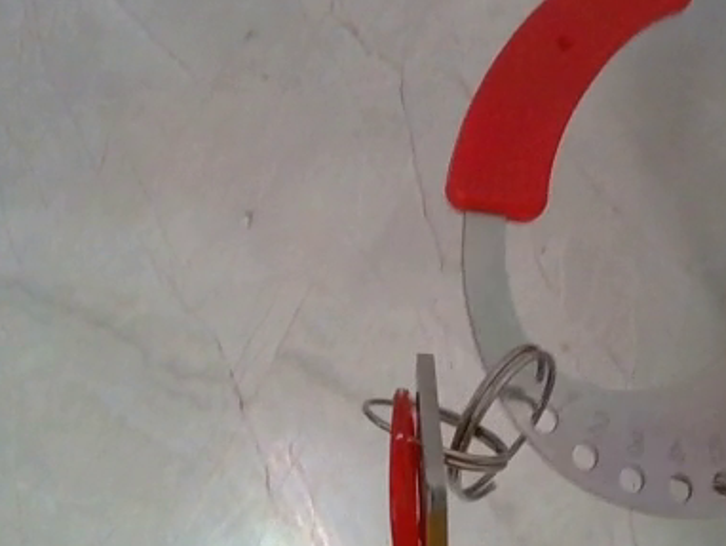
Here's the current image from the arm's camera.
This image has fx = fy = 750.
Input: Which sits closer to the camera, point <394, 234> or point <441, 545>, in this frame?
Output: point <441, 545>
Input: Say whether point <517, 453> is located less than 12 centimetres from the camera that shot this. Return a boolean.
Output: false
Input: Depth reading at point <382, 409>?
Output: 19.0 centimetres
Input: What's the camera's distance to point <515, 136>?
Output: 18.6 centimetres
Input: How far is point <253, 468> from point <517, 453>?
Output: 7.2 centimetres
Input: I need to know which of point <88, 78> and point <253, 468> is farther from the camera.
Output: point <88, 78>
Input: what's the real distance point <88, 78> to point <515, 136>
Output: 15.7 centimetres
